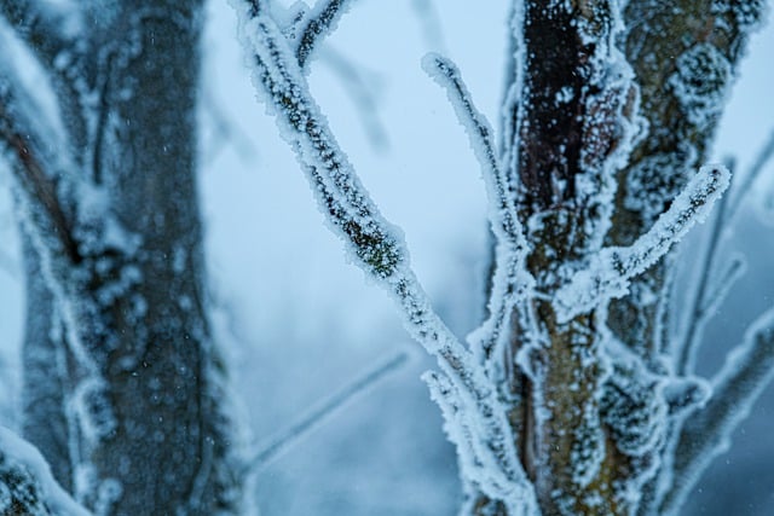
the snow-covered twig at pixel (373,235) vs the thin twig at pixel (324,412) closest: snow-covered twig
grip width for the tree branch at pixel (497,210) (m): 0.016
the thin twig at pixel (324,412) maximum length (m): 0.198
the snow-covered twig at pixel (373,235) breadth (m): 0.030
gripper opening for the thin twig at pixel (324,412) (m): 0.016
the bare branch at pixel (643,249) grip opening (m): 0.019
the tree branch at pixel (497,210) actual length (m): 0.200
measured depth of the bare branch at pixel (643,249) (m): 0.653
